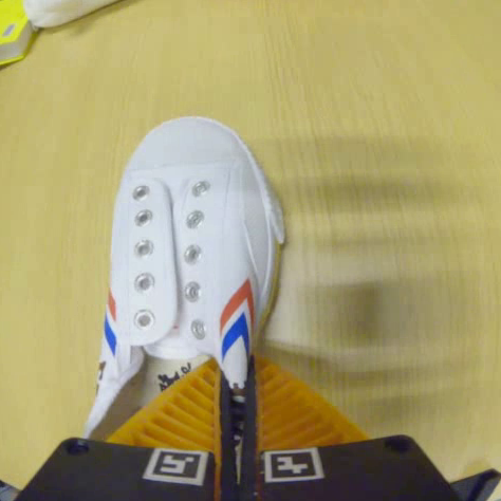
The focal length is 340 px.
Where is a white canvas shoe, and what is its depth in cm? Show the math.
Location: (200, 234)
Opposite edges: (111, 272), (271, 294)
Size in the image = sqrt((271 - 111)^2 + (294 - 272)^2) = 162 px
Real size: about 7.3 cm
Depth = focal length * real size / size in the image = 340 * 7.3 / 162 = 15.3 cm
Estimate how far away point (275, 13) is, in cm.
26.7
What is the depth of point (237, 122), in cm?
22.8
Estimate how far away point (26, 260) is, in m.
0.219
